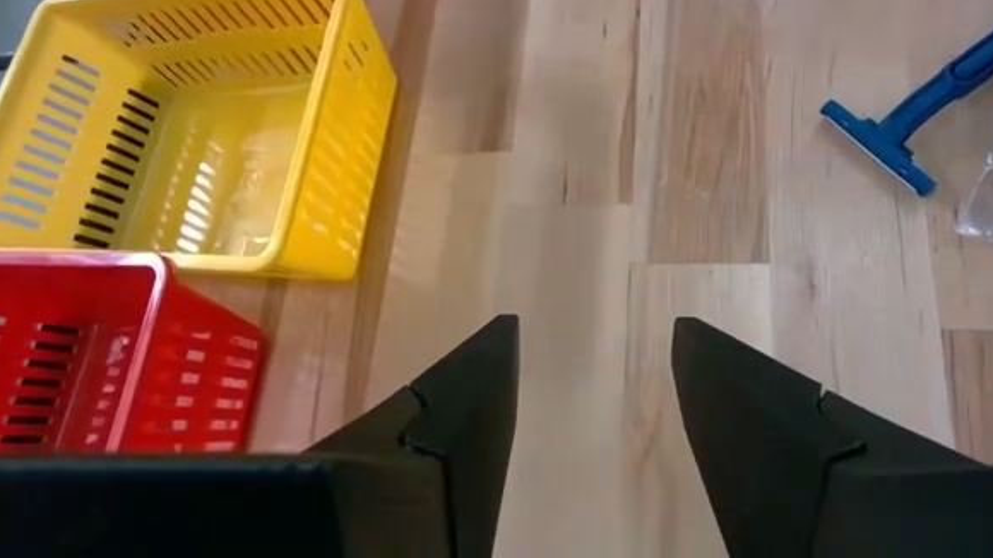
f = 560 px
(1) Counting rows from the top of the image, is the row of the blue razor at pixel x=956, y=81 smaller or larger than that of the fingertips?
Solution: smaller
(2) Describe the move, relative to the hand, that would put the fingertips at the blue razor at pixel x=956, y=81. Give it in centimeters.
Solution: 10.9 right; 4.8 up; 7.2 forward
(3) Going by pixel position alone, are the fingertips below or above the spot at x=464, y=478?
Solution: above
